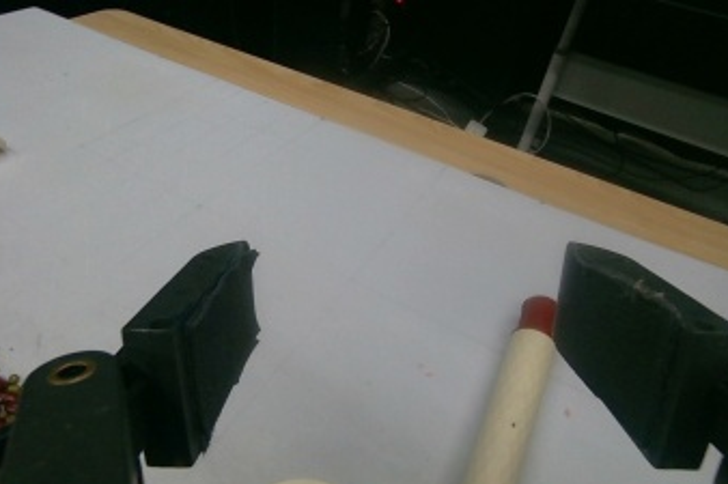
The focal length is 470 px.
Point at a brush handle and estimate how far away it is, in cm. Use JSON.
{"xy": [494, 472], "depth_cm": 20.3}
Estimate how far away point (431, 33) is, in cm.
169.2
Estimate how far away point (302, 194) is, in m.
0.335
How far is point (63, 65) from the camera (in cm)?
43.7
